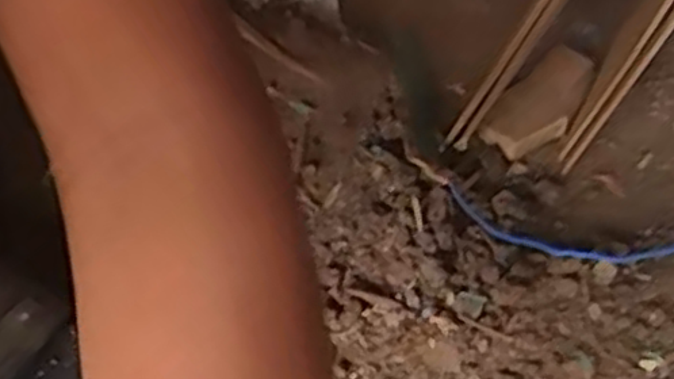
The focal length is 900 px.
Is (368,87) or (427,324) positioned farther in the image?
(368,87)

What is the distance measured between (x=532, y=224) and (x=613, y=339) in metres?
0.079

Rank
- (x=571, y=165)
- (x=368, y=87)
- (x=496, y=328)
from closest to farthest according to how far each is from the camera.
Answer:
(x=496, y=328), (x=571, y=165), (x=368, y=87)

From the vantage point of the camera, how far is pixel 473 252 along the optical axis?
0.450 meters

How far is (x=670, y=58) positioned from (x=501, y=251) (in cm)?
19.6

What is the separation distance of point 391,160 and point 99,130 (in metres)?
0.286

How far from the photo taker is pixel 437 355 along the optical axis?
427 millimetres

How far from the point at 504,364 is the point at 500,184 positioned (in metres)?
0.108

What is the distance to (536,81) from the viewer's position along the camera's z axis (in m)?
0.512

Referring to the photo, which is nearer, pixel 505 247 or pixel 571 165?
pixel 505 247

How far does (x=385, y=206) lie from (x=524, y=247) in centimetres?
8.7

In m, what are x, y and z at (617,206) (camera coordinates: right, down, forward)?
(0.151, 0.009, 0.472)

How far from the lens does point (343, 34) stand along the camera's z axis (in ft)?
1.822

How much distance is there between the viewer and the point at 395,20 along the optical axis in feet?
1.891

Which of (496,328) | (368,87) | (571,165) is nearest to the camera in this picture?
(496,328)

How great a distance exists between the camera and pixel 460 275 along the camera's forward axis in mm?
443

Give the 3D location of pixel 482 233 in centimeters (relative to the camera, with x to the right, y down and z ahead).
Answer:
(7.4, 2.2, 45.1)

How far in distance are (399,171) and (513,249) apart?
0.279 ft

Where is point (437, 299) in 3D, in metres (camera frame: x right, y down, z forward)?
(0.050, 0.054, 0.440)

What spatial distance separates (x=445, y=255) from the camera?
45.5 cm

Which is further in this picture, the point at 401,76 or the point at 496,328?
the point at 401,76

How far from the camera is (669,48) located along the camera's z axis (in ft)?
1.811

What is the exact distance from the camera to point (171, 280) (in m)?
0.224
